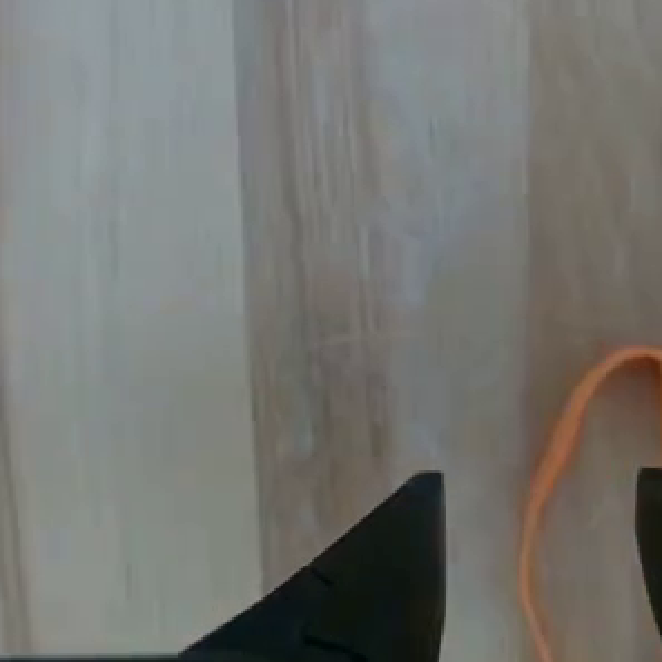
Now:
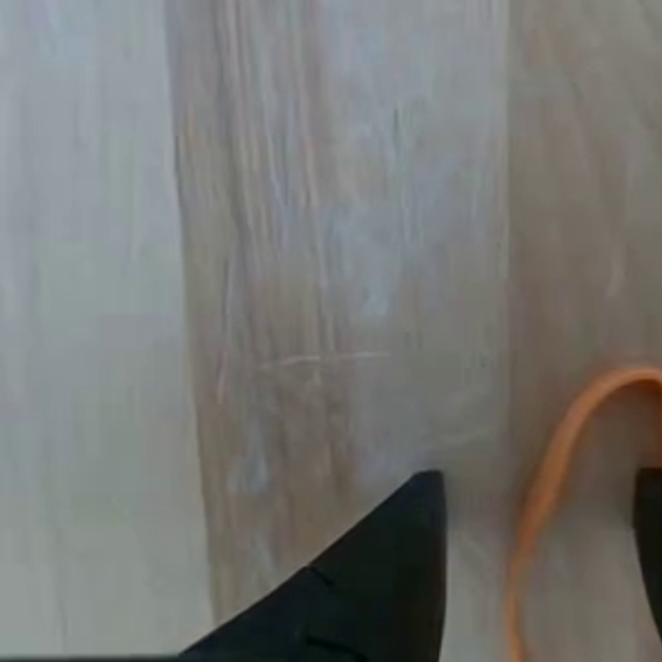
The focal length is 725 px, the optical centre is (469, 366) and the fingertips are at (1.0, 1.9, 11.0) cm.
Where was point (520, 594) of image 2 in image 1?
[533, 564]
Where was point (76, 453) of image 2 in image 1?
[148, 426]
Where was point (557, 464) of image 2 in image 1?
[566, 436]
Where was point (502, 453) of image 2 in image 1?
[518, 424]
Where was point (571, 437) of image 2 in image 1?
[580, 409]
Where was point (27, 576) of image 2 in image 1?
[100, 543]
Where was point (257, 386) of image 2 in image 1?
[306, 362]
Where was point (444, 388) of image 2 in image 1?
[468, 365]
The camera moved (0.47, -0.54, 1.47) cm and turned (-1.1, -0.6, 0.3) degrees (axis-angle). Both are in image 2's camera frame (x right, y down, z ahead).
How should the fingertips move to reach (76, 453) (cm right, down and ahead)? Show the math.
Match in image 1: (148, 426)
Lens distortion: small
With the camera's turn undone = (148, 426) rotated by (1.1, 0.6, -0.3) degrees = (158, 413)
Disparity in x = 158 - 76 = 82 px
Pixels from centre = 158 - 469 = -311 px
Depth = (focal length · move right - pixels from centre · move ahead) / disparity = (725 · 0.47 - (-311) · 1.47) / 82 = (340.75 - (-457.17)) / 82 = 797.92 / 82 = 9.7 cm
Right of the camera = (x - centre x) · depth / focal length = (76 - 469) · 9.7 / 725 = -5.3 cm
Down from the camera = (y - centre y) · depth / focal length = (453 - 366) · 9.7 / 725 = 1.2 cm
From the fingertips = (right, down, depth) - fingertips = (-5.3, 1.2, 9.7) - (1.0, 1.9, 11.0) = (-6.3, -0.7, -1.3) cm
If I closed now, would that point be between the fingertips? no
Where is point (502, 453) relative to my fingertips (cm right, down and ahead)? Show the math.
Match in image 1: (518, 424)
Lens distortion: small
With the camera's turn undone = (518, 424) rotated by (1.1, 0.6, -0.3) degrees = (526, 410)
Disparity in y = 410 - 453 = -43 px
Pixels from centre = 410 - 366 = 44 px
Depth = (focal length · move down - pixels from centre · move ahead) / disparity = (725 · (-0.54) - 44 · 1.47) / (-43) = (-391.5 - 64.68) / (-43) = -456.18 / (-43) = 10.6 cm
Right of the camera = (x - centre x) · depth / focal length = (502 - 469) · 10.6 / 725 = 0.5 cm
Down from the camera = (y - centre y) · depth / focal length = (453 - 366) · 10.6 / 725 = 1.3 cm
From the fingertips = (right, down, depth) - fingertips = (0.5, 1.3, 10.6) - (1.0, 1.9, 11.0) = (-0.5, -0.6, -0.4) cm
If I closed now, would that point be between the fingertips? yes
